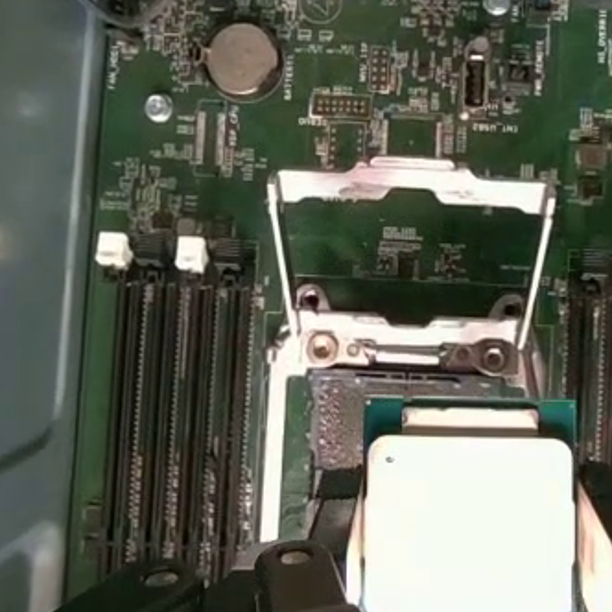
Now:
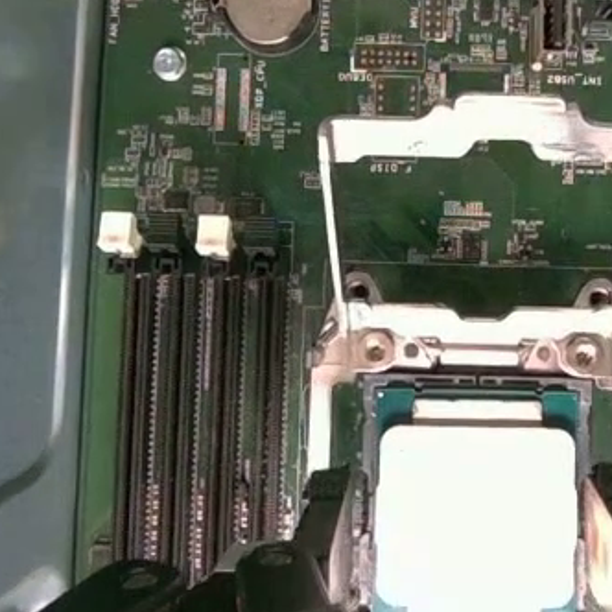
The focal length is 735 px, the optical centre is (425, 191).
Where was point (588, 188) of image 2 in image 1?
[503, 220]
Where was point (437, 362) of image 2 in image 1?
[373, 360]
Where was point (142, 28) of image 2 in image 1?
[136, 77]
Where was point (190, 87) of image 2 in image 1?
[175, 127]
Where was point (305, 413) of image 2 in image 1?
[264, 400]
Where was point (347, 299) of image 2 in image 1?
[299, 308]
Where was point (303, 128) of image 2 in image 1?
[268, 163]
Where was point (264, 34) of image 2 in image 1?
[237, 85]
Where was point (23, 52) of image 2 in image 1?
[38, 103]
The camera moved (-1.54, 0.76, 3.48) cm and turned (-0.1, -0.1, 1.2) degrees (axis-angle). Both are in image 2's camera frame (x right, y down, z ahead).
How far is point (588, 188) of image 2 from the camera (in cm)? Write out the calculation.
Same point in image 1: (503, 220)
Lens distortion: small
Corrected for the turn = (503, 220) rotated by (0.1, 0.1, -1.2) degrees = (505, 217)
Disparity in x = 505 - 588 = -83 px
Pixels from centre = 505 - 425 = 80 px
Depth = (focal length * move right - pixels from centre * move ahead) / disparity = (735 * (-1.54) - 80 * 3.48) / (-83) = (-1131.9 - 278.4) / (-83) = -1410.3 / (-83) = 17.0 cm
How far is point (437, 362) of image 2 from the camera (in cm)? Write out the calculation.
Same point in image 1: (373, 360)
Lens distortion: small
Corrected for the turn = (373, 360) rotated by (0.1, 0.1, -1.2) degrees = (378, 360)
Disparity in x = 378 - 437 = -59 px
Pixels from centre = 378 - 425 = -47 px
Depth = (focal length * move right - pixels from centre * move ahead) / disparity = (735 * (-1.54) - (-47) * 3.48) / (-59) = (-1131.9 - (-163.56)) / (-59) = -968.34 / (-59) = 16.4 cm
